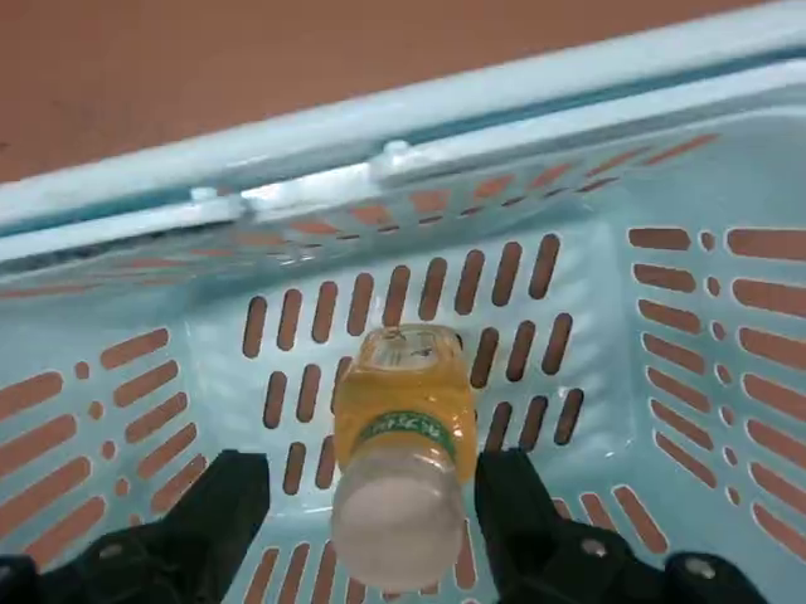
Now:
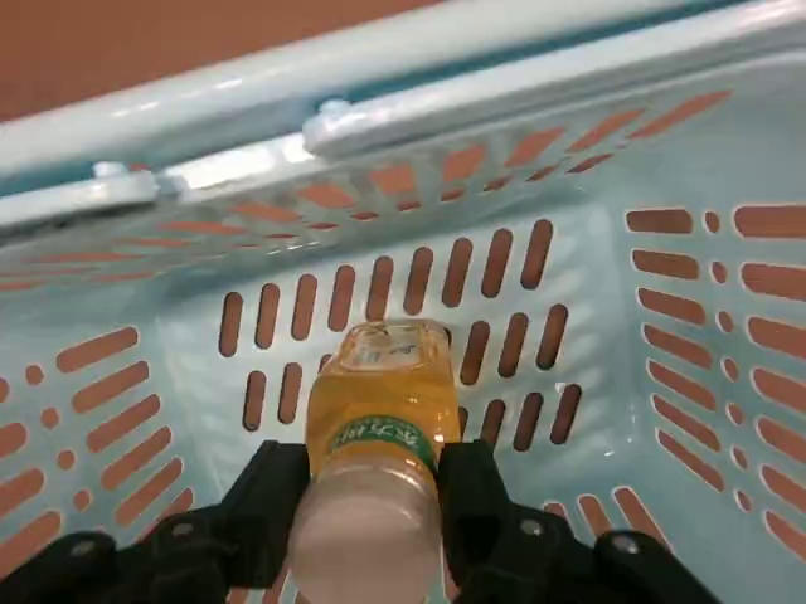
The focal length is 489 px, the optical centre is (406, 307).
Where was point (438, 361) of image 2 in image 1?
[455, 364]
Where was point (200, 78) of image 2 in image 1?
[288, 121]
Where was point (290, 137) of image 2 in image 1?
[353, 168]
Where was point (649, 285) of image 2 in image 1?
[648, 296]
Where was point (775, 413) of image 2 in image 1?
[763, 415]
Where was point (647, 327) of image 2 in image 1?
[647, 336]
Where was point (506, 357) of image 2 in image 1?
[514, 362]
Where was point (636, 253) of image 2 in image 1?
[637, 267]
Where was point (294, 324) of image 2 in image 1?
[314, 327]
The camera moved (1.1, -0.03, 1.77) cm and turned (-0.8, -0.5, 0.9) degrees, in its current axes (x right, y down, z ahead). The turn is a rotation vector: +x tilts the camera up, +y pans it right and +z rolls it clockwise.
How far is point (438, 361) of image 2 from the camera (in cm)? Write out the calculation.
Same point in image 1: (455, 364)
Lens distortion: small
Without the rotation = (455, 364) rotated by (0.8, 0.5, -0.9) degrees = (460, 356)
Parallax in x = 460 - 438 = 22 px
Pixels from centre = 460 - 406 = 54 px
Depth = (focal length · move right - pixels from centre · move ahead) / parallax = (489 · 1.1 - 54 · 1.77) / 22 = (537.9 - 95.58) / 22 = 442.32 / 22 = 20.1 cm
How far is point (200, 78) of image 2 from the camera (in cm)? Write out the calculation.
Same point in image 1: (288, 121)
Lens distortion: small
Without the rotation = (288, 121) rotated by (0.8, 0.5, -0.9) degrees = (289, 115)
Parallax in x = 289 - 200 = 89 px
Pixels from centre = 289 - 406 = -117 px
Depth = (focal length · move right - pixels from centre · move ahead) / parallax = (489 · 1.1 - (-117) · 1.77) / 89 = (537.9 - (-207.09)) / 89 = 744.99 / 89 = 8.4 cm
